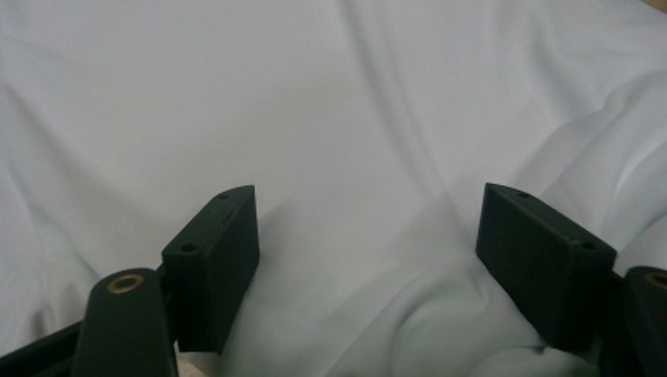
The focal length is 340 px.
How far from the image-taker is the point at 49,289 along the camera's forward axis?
0.292 feet

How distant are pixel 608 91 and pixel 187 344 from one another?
0.169 meters

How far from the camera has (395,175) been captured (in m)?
0.118

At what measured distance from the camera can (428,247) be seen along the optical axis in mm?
96

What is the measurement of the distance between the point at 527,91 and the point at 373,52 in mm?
65

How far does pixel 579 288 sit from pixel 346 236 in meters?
0.062

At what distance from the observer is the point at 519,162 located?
119mm

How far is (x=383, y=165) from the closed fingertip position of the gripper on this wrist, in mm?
18

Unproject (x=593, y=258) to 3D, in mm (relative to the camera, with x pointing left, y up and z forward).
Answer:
(-49, -13, 64)

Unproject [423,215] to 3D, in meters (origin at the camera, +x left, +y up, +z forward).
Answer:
(-0.030, -0.009, 0.113)

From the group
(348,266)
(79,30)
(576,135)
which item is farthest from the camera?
(79,30)

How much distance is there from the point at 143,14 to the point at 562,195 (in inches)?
7.20

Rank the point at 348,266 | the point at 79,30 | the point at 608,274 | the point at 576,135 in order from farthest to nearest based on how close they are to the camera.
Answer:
the point at 79,30
the point at 576,135
the point at 348,266
the point at 608,274

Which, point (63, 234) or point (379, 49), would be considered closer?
point (63, 234)

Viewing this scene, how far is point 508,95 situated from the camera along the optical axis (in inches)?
5.35

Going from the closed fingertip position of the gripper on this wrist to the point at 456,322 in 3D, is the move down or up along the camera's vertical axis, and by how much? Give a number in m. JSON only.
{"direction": "down", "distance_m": 0.026}

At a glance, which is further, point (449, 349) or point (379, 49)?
point (379, 49)

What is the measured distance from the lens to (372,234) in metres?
0.110

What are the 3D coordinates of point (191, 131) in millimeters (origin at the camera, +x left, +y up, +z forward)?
(53, 21, 126)

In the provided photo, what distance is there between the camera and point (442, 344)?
8.2cm

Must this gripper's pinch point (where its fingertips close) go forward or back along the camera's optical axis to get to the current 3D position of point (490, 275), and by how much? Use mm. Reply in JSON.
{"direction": "back", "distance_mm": 24}

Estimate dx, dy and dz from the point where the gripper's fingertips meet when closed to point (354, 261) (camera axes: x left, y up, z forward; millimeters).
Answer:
(3, -15, -7)

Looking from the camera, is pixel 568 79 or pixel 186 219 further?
pixel 568 79

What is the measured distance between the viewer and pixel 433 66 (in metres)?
0.141

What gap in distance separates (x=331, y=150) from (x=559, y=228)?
7.4 centimetres

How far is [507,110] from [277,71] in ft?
0.304

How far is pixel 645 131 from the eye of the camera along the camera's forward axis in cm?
12.5
